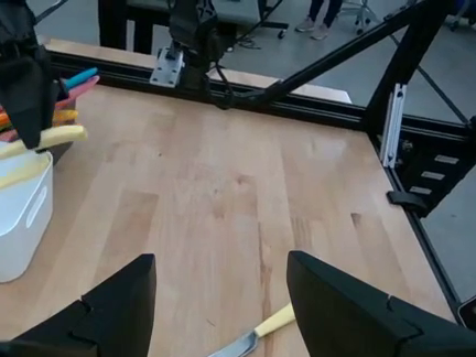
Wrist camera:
If you rotated the image a full 360 degrees, which side of the pale yellow handle at (284, 315) would the pale cream handle at (22, 174) be on, left or right? Left
For someone facing the camera, would it be right to tell them the pale yellow handle at (284, 315) is on their left compared to the pale cream handle at (22, 174)? Yes
